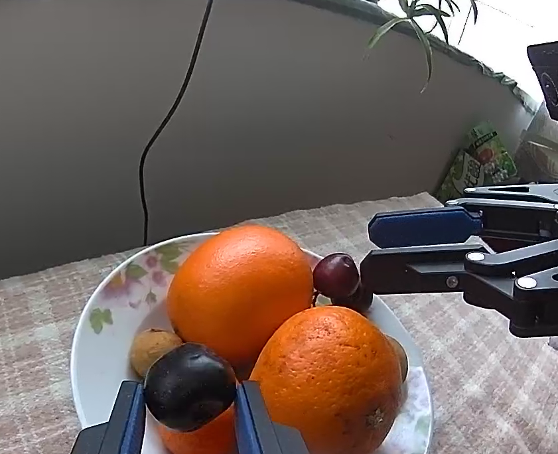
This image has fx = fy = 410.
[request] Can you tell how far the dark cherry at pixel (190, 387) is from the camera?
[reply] 0.105 m
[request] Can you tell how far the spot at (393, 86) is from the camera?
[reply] 0.551 m
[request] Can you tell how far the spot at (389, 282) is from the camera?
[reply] 0.167 m
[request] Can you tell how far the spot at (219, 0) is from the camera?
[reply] 0.323 m
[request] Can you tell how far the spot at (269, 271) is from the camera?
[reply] 0.178 m
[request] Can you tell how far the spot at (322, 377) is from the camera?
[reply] 0.132 m
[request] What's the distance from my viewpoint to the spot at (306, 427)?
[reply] 0.127 m
